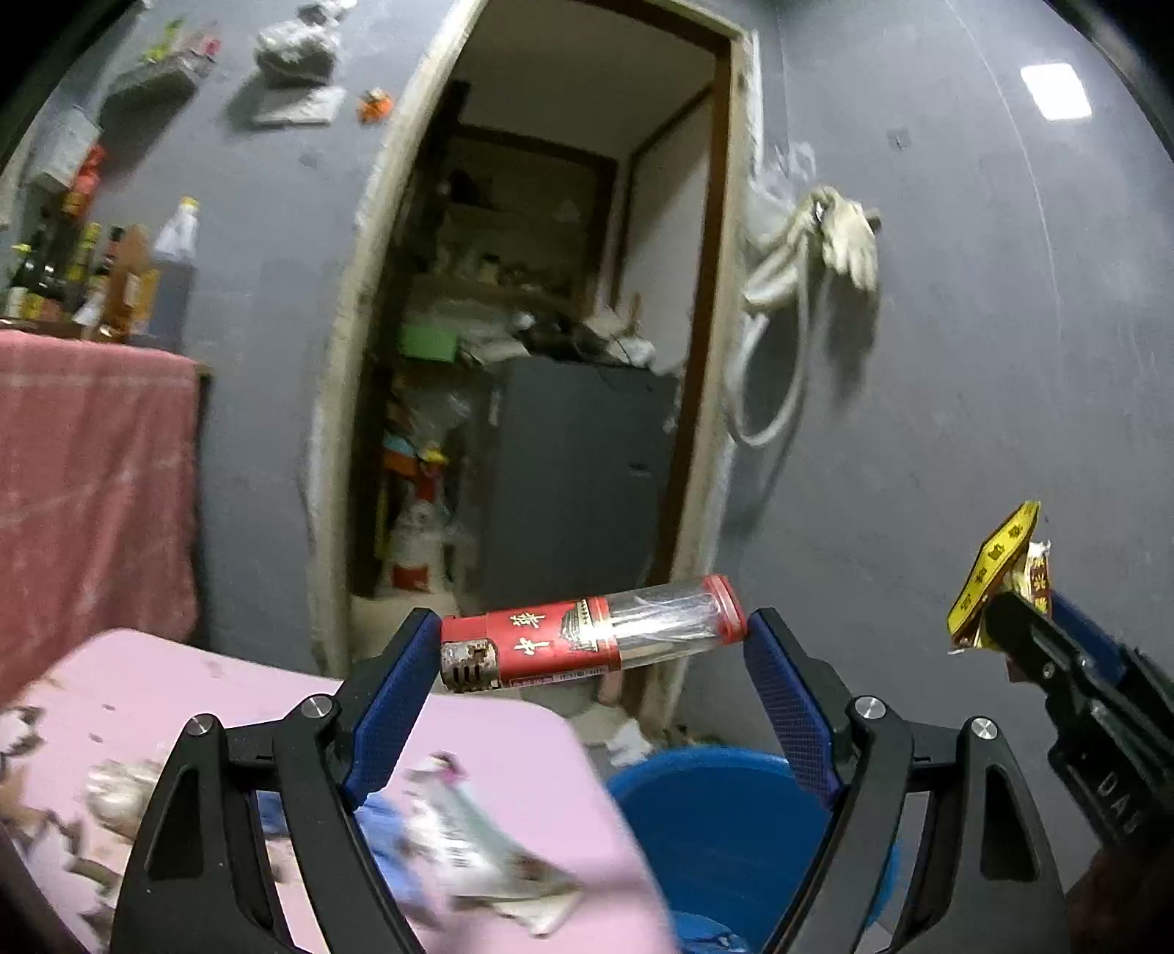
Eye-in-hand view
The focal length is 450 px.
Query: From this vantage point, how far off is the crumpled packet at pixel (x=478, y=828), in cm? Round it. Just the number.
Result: 18
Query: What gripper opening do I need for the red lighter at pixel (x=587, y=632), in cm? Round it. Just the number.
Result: 2
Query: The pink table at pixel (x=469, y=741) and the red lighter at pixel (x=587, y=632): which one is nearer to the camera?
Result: red lighter
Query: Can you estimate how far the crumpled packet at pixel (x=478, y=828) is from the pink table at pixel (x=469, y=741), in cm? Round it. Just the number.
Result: 10
